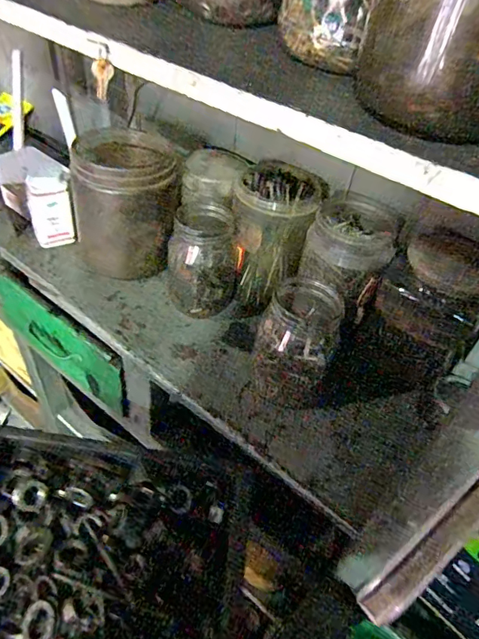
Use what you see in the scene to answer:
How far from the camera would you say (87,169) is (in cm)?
50.5

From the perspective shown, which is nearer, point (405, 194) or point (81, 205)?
point (405, 194)

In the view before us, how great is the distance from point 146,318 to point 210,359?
101 millimetres

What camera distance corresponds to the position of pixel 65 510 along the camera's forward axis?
0.392 m

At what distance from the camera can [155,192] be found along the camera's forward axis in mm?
531

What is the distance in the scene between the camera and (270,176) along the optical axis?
52.6 cm

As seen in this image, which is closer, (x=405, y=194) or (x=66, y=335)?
(x=405, y=194)

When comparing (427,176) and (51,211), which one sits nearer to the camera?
(427,176)

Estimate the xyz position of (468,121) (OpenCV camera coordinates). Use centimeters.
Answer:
(10.9, -9.5, 21.0)

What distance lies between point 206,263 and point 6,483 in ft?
0.952

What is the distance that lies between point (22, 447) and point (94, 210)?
0.920ft

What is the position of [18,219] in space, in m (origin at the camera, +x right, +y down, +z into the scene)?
(-0.312, -0.142, 0.626)

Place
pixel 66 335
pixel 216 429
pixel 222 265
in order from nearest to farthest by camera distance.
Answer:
1. pixel 216 429
2. pixel 222 265
3. pixel 66 335

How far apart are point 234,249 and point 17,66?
19.14 inches

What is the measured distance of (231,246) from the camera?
52.0 cm

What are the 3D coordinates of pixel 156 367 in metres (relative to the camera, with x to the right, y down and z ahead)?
(-0.094, 0.053, 0.504)

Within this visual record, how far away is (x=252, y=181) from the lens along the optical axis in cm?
51.9

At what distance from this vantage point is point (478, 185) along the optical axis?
0.197 metres

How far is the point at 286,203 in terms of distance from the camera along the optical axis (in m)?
0.518

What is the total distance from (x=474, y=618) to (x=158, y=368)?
1.156 ft

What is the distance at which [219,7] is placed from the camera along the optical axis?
31.5 centimetres

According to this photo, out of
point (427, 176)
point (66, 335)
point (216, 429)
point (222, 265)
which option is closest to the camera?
point (427, 176)

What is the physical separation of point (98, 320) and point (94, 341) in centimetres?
2.8
